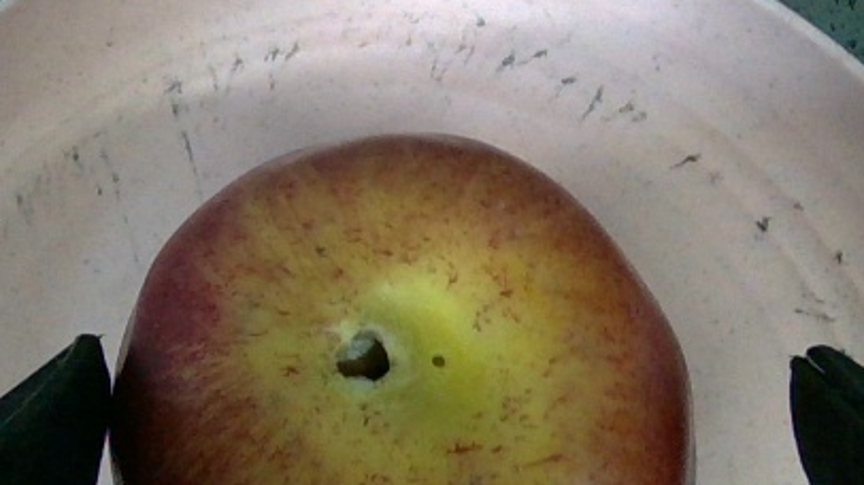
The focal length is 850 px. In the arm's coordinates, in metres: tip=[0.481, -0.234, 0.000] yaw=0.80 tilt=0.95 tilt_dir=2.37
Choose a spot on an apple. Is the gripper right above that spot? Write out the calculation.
Apple: at (401, 424)
Where the gripper would land: (439, 371)
Gap right in the picture ≈ -0.005 m
Gap up in the picture ≈ -0.008 m
Picture right, in the arm's axes = (cos(yaw), sin(yaw)) = (cos(0.80), sin(0.80)) = (0.697, 0.717)
Picture up, in the arm's axes = (-sin(yaw), cos(yaw)) = (-0.717, 0.697)
Move = gap right * picture right + gap up * picture up = -0.005 * (0.697, 0.717) + (-0.008) * (-0.717, 0.697) = (0.002, -0.009) m
Goal = tip + move = (0.481, -0.234) + (0.002, -0.009) = (0.483, -0.243) m
Distance to move = sqrt(0.002^2 + (-0.009)^2) = 0.009 m
Lined up (within 0.02 m)? 0.009 < 0.02, so yes
